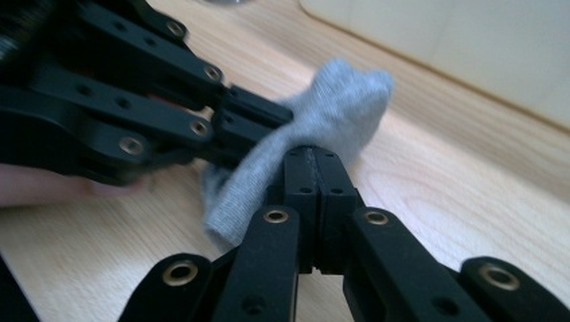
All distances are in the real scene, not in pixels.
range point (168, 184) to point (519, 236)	16.0 cm.
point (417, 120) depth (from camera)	15.9 cm.
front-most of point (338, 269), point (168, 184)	Point (338, 269).
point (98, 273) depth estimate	12.3 cm.
